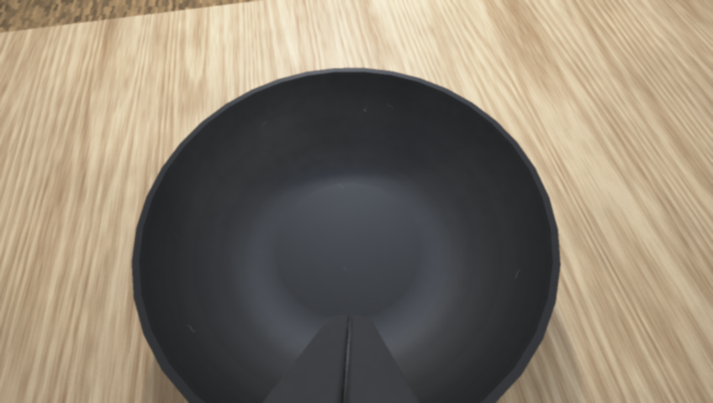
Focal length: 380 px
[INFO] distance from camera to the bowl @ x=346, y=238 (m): 0.195
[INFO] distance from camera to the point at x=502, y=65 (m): 0.259
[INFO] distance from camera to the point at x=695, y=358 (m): 0.168
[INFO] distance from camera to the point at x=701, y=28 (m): 0.274
